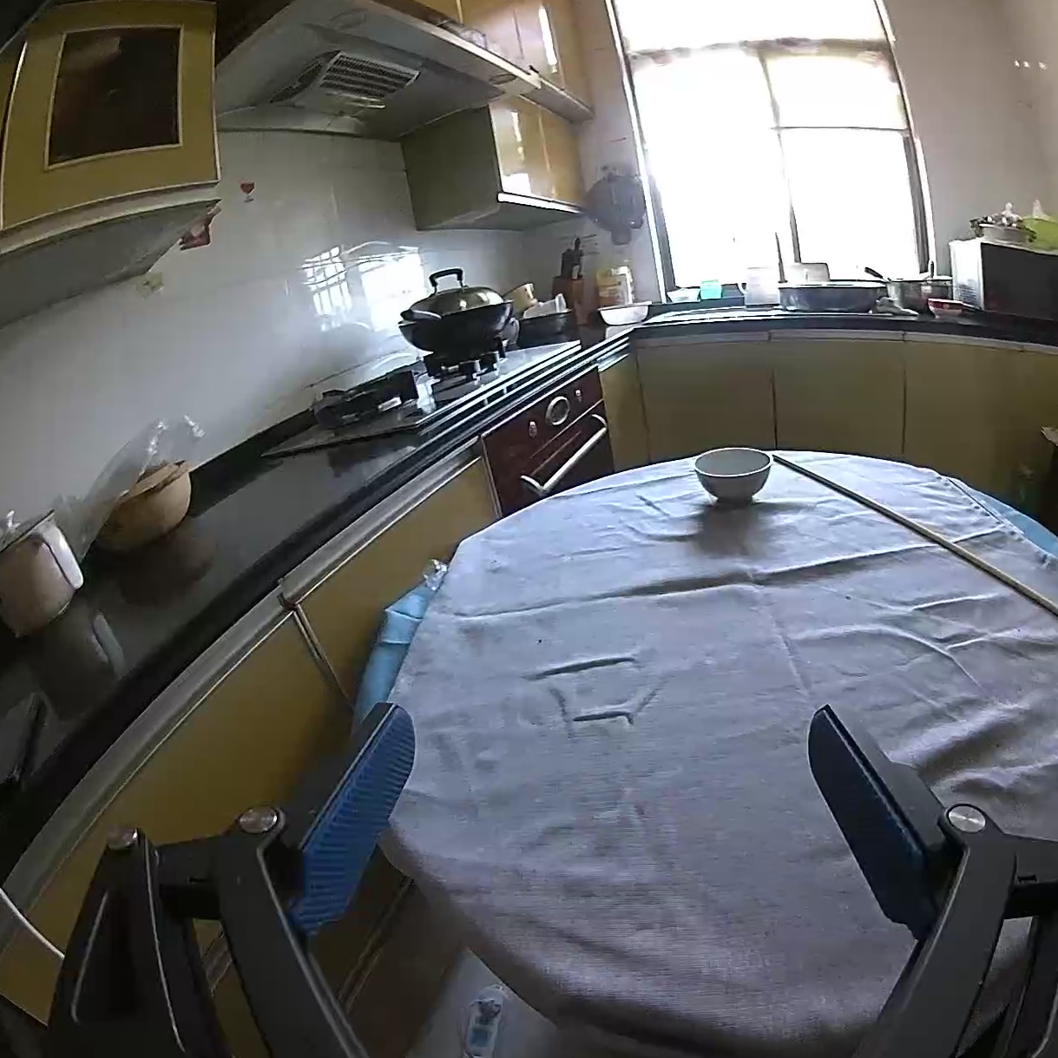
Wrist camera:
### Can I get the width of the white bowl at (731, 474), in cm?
10.0 cm

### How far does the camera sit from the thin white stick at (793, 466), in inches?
32.9 in

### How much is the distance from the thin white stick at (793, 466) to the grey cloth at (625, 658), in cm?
50.9 cm

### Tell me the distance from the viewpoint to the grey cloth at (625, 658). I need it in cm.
50.3 cm

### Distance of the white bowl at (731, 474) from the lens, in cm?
77.0 cm

